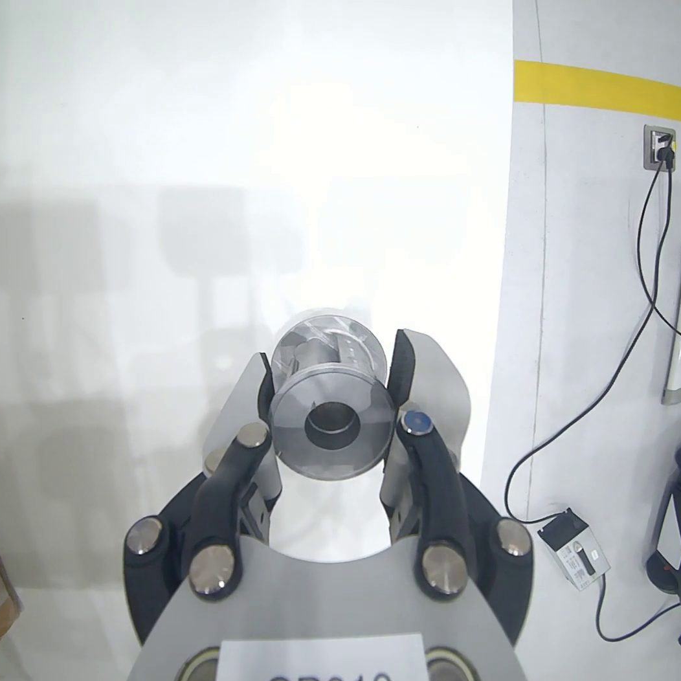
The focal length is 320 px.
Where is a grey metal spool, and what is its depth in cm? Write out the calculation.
Position in the image: (331, 421)
Endpoints: (273, 397), (390, 397)
Size in pixels = 390 − 273 = 117 px
Real size ≈ 3.7 cm
Depth = focal length × real size ÷ size in pixels = 320 × 3.7 ÷ 117 = 10.1 cm
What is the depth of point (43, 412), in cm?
16.1
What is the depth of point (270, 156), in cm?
14.8
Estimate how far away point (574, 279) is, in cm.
77.8
